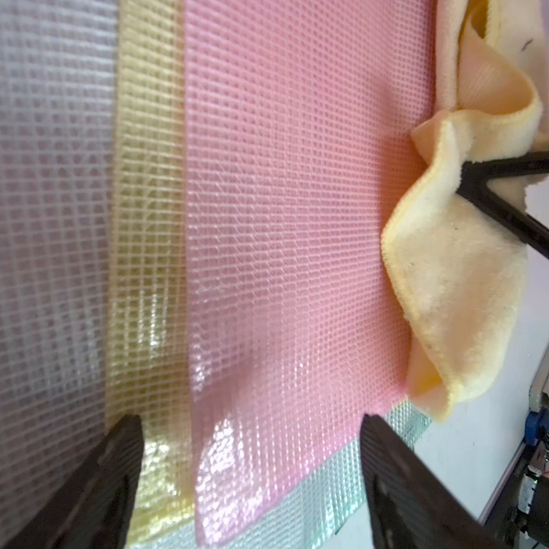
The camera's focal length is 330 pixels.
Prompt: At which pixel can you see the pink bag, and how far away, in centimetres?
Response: x=285, y=211, 11.7 cm

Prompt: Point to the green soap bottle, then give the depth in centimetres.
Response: This image doesn't seem to have a green soap bottle in it.

